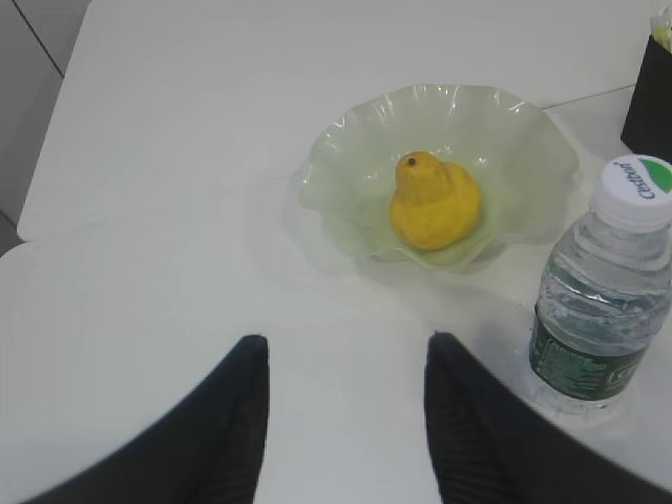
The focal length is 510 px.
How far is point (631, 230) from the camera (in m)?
0.220
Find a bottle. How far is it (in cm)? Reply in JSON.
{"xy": [605, 293], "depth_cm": 24.7}
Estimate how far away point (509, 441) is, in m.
0.076
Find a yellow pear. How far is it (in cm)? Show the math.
Position in the image: (435, 205)
Endpoints: (426, 249), (443, 162)
Apparent size = sqrt((443 - 426)^2 + (249 - 162)^2) = 89 px
Real size: about 7.0 cm
Depth = focal length * real size / apparent size = 510 * 7.0 / 89 = 40.1 cm
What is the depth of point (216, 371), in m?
0.098
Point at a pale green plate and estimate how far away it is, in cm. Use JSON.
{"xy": [481, 128], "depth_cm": 48.1}
